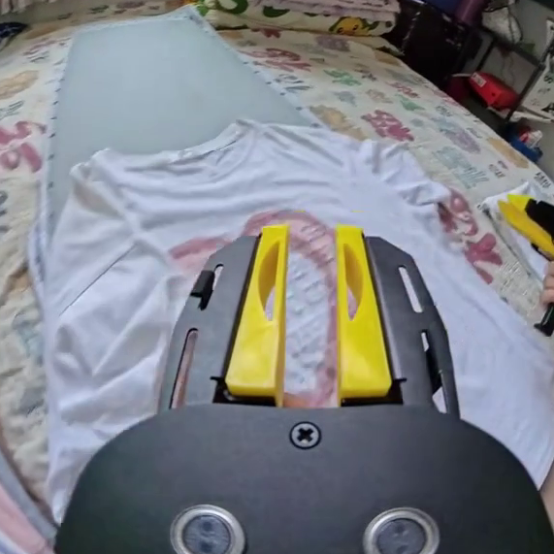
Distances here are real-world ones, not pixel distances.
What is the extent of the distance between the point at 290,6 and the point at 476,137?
1387 millimetres

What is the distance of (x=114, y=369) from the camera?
376 millimetres

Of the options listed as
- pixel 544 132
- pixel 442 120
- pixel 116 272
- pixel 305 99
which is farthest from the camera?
pixel 544 132

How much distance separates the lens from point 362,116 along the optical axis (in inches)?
35.80

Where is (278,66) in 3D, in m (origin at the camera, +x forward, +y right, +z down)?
(1.014, -0.017, -0.959)

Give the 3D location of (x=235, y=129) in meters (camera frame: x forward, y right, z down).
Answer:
(0.672, -0.124, -0.396)

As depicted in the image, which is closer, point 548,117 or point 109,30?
point 109,30

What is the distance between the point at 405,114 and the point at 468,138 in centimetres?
42.4

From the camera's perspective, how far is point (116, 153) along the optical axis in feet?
1.84

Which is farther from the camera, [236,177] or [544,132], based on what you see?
[544,132]

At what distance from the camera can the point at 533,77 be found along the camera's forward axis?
1364 mm

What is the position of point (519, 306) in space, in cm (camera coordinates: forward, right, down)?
(60.8, 70.2, 12.4)

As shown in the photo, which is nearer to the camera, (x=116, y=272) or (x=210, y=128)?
(x=116, y=272)

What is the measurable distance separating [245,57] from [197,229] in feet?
3.35

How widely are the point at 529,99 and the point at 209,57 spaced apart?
3.19 meters

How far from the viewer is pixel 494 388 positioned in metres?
0.45

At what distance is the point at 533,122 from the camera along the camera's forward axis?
183.7 cm

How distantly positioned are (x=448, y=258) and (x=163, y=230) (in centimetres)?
66.8

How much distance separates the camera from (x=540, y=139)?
190.1 cm

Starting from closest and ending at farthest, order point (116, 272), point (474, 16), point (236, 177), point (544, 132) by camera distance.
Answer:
point (116, 272)
point (236, 177)
point (474, 16)
point (544, 132)

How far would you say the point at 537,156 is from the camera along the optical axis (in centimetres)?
191.0

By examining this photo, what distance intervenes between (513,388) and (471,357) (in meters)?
0.16

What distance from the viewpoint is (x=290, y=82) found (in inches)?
36.95
